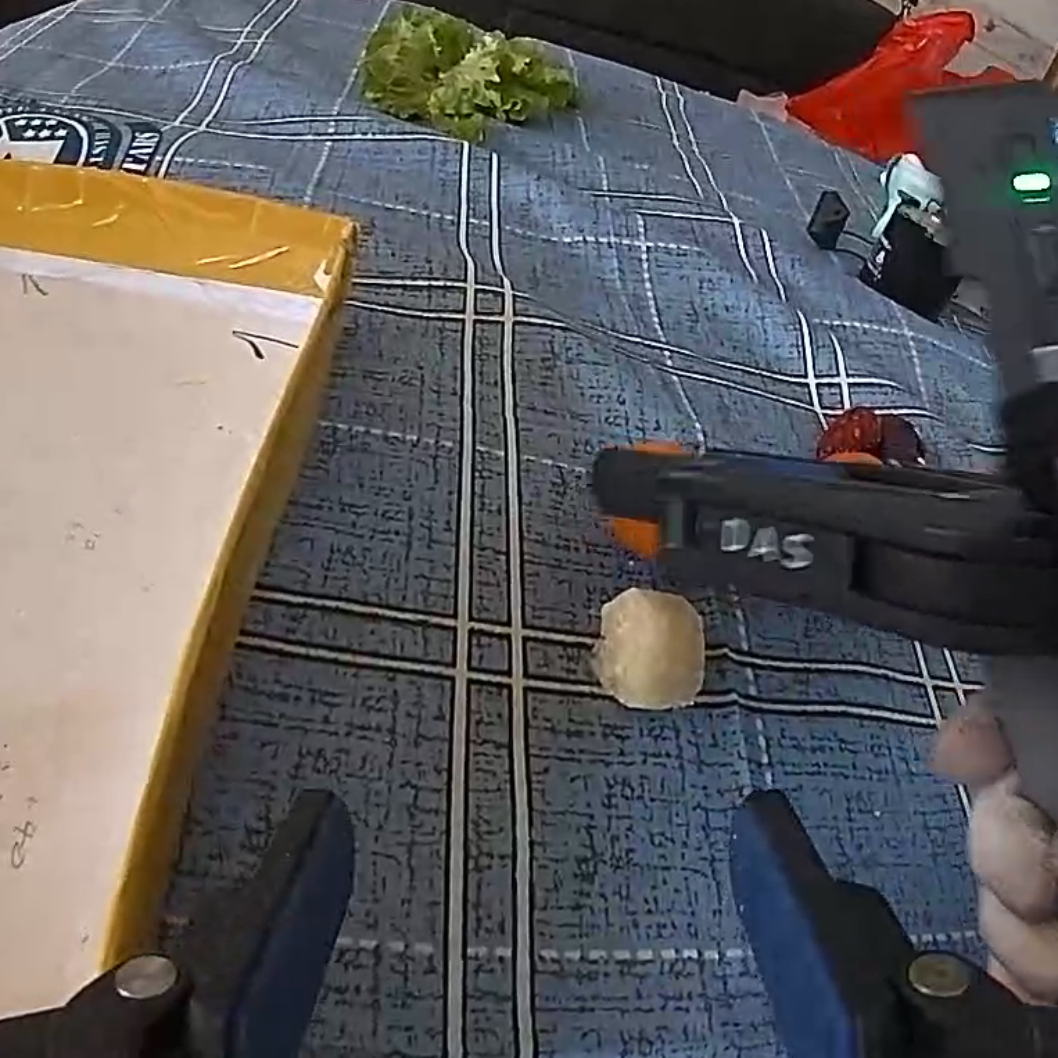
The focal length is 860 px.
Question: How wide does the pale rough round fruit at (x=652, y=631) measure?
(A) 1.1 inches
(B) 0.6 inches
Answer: A

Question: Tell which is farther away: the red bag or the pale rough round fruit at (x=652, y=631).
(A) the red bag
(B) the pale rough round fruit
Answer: A

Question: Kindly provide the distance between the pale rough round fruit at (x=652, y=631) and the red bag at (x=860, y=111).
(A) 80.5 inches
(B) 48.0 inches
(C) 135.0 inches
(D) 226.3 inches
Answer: B

